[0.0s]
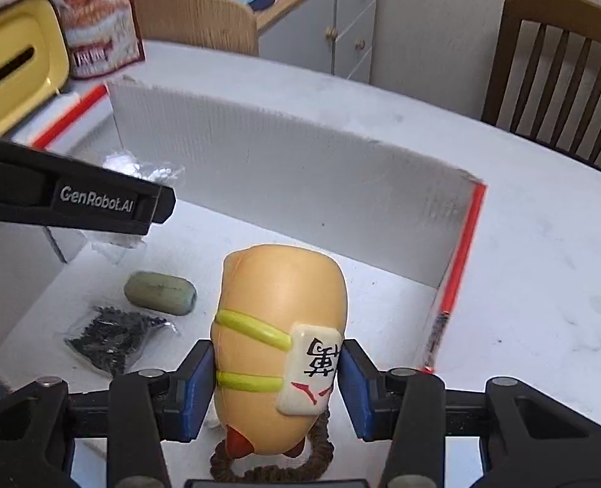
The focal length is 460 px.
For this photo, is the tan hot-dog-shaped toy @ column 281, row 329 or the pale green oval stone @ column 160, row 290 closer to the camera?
Should be the tan hot-dog-shaped toy.
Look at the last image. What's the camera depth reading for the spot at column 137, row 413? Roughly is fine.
Close to 77 mm.
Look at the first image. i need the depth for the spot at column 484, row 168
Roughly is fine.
416 mm.
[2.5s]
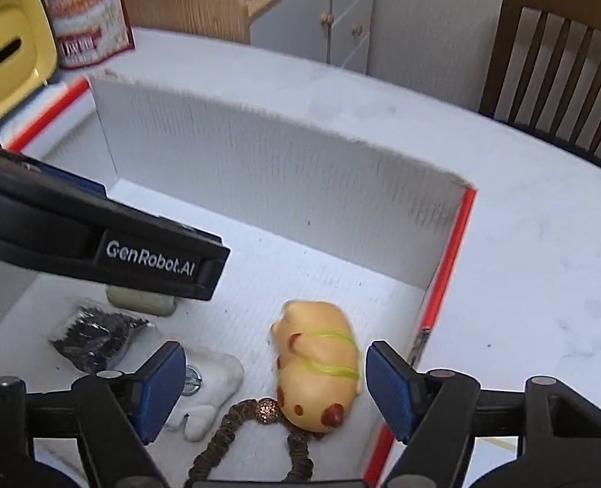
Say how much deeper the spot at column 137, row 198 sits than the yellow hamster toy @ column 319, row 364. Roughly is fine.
138 mm more distance.
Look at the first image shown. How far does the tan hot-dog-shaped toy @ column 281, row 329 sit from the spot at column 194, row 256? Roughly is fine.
Roughly 231 mm in a straight line.
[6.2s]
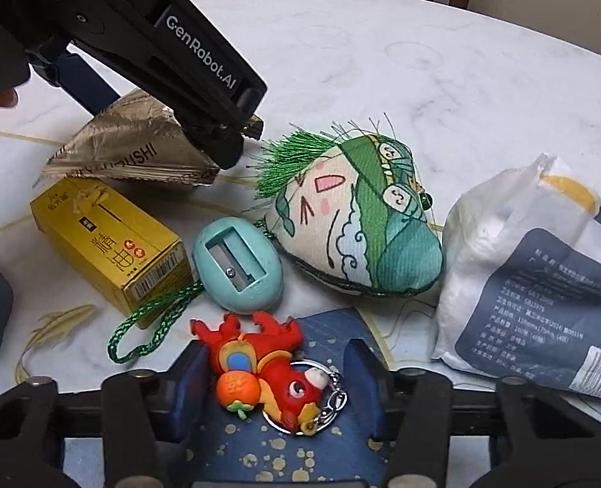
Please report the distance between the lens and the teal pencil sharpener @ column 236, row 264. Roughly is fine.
It's roughly 173 mm from the lens.
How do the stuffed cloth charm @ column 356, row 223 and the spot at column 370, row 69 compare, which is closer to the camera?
The stuffed cloth charm @ column 356, row 223 is closest.
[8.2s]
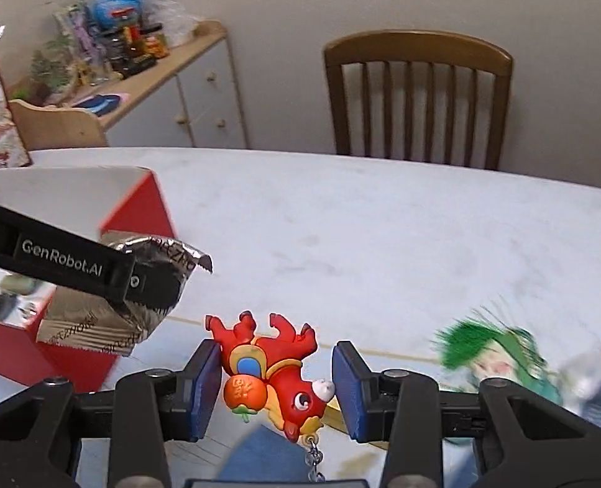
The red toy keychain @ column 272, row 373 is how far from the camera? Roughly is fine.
Close to 128 mm.
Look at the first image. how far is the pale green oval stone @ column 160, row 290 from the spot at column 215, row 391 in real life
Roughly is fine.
The distance is about 185 mm.
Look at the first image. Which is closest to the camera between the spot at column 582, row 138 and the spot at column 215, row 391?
The closer one is the spot at column 215, row 391.
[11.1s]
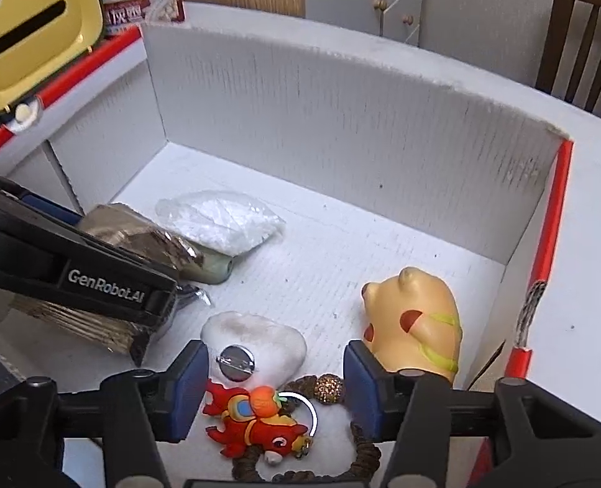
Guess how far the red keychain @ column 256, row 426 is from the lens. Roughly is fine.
Estimated at 202 mm.
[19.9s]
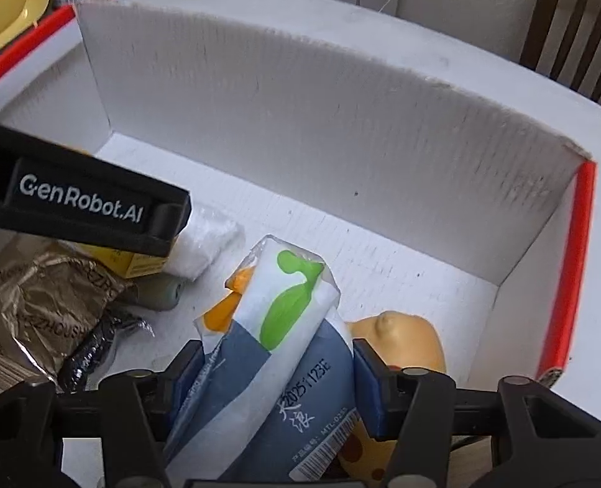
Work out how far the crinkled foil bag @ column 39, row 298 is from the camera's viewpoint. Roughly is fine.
It's 172 mm away.
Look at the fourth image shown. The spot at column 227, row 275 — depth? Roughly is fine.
I'd say 467 mm.
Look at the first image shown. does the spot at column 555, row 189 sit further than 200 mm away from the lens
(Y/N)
Y.
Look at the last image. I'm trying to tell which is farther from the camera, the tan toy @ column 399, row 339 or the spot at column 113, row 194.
The farther one is the tan toy @ column 399, row 339.
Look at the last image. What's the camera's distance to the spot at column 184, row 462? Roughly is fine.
The camera is 96 mm from the spot at column 184, row 462.
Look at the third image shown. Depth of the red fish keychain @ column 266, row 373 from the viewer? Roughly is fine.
Depth: 154 mm.
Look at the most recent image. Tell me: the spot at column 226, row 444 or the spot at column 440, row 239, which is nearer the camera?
The spot at column 226, row 444 is nearer.
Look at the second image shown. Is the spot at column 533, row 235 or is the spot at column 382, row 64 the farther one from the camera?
The spot at column 382, row 64 is farther.
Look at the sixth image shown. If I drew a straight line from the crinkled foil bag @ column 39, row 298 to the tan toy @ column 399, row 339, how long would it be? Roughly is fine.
Best guess: 149 mm.
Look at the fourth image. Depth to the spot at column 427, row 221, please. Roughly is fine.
Depth: 498 mm.
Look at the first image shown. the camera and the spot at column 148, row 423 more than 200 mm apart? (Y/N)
N.
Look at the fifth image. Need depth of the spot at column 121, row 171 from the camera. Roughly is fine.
Close to 321 mm.
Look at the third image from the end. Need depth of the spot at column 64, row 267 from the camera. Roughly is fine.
About 140 mm from the camera.
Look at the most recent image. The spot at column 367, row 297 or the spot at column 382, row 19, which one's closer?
The spot at column 367, row 297 is closer to the camera.
